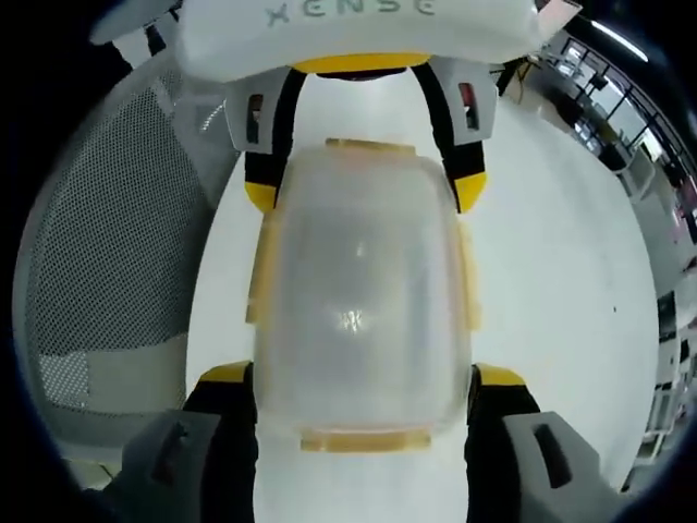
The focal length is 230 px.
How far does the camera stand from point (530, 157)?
0.280 m

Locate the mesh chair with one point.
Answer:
(109,251)

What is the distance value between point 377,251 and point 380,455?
0.561 ft

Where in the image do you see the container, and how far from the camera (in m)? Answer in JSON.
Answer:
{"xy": [359, 294], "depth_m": 0.176}

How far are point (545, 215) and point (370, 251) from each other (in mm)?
259

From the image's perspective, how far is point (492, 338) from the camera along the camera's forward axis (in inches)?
6.94

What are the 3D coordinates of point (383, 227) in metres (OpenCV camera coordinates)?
(0.022, -0.032, 0.192)

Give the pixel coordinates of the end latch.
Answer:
(365, 439)

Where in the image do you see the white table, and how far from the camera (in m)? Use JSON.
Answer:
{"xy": [555, 272], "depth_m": 0.207}

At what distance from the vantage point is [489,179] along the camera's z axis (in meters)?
0.241

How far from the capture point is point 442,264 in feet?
0.608

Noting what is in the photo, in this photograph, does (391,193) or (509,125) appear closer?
(391,193)

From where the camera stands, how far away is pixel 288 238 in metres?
0.181

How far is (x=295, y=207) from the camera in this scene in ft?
0.611

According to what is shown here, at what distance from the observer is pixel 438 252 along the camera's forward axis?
0.616ft

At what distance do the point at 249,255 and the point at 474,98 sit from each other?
19.3 centimetres

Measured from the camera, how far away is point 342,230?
0.617 feet

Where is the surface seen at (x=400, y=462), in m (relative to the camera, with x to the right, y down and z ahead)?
(0.035, 0.162, 0.136)

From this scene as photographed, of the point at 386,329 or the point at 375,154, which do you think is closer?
the point at 386,329

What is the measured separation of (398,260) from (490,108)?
13.4 cm

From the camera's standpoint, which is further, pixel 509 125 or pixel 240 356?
pixel 509 125
